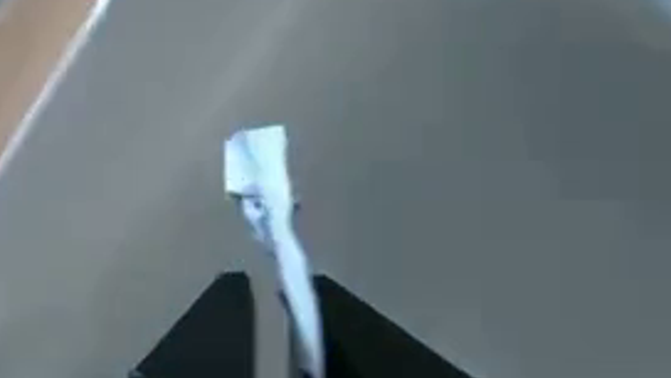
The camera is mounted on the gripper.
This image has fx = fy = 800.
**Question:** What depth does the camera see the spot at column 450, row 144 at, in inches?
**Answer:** about 5.5 in

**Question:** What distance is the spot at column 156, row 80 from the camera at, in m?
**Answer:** about 0.153 m

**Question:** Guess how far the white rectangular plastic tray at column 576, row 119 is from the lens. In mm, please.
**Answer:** about 135 mm

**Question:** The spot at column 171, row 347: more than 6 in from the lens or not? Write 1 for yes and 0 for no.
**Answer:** 0

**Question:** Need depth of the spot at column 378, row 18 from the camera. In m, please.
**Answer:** about 0.142 m

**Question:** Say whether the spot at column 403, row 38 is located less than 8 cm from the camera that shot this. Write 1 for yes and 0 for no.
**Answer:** 0

